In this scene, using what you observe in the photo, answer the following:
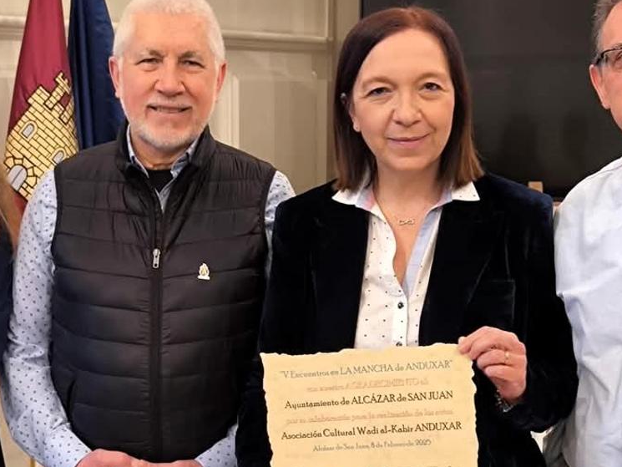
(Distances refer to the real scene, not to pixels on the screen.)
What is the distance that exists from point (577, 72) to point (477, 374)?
245 cm

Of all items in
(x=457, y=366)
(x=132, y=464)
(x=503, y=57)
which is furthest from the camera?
(x=503, y=57)

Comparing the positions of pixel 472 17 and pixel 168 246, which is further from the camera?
pixel 472 17

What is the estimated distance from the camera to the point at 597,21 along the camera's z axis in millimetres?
1513

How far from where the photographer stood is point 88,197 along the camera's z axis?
173 cm

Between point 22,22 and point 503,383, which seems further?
point 22,22

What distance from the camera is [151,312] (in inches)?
65.7

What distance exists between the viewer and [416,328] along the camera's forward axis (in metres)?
1.47

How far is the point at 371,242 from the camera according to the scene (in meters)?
1.52

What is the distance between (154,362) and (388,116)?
0.56 m

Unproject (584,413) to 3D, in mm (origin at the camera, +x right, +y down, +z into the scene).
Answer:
(392, 259, 1482)

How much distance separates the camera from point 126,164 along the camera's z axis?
1.73 meters

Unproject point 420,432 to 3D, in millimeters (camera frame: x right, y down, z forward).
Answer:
(150, 272, 1405)

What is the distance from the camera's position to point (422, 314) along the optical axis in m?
1.47

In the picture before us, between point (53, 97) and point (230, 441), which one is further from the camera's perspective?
point (53, 97)

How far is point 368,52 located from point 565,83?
2.35 m

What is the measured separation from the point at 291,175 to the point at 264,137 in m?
0.30

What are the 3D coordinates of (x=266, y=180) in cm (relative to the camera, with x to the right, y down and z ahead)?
(-8, -9, 178)

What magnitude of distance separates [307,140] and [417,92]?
11.3 feet

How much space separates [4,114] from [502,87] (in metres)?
1.78

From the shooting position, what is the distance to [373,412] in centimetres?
140

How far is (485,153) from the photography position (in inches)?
153

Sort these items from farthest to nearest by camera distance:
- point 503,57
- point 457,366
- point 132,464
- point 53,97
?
point 503,57
point 53,97
point 132,464
point 457,366
